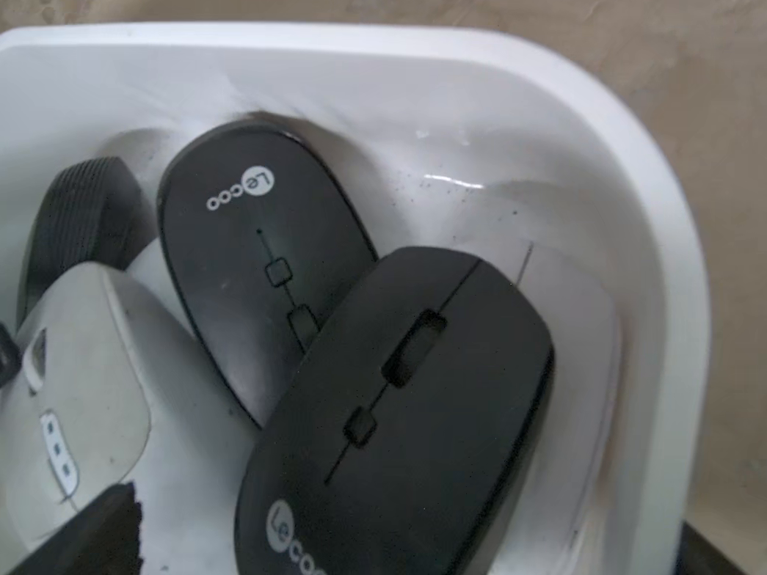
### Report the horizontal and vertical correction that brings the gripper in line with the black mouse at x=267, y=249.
left by 0.033 m and up by 0.019 m

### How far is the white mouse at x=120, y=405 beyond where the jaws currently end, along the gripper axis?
approximately 0.038 m

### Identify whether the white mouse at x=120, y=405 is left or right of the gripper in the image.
left

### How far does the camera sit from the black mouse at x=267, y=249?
approximately 0.147 m

